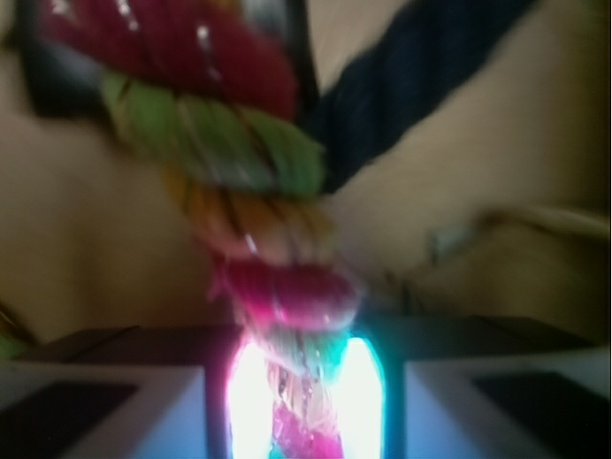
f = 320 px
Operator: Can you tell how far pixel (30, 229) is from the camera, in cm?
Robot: Approximately 7.7 cm.
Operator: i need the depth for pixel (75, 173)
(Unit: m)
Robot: Looks like 0.077 m.
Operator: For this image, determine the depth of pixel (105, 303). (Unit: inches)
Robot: Looks like 3.3 in.
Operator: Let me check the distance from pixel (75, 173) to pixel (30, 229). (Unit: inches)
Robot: roughly 0.8 in
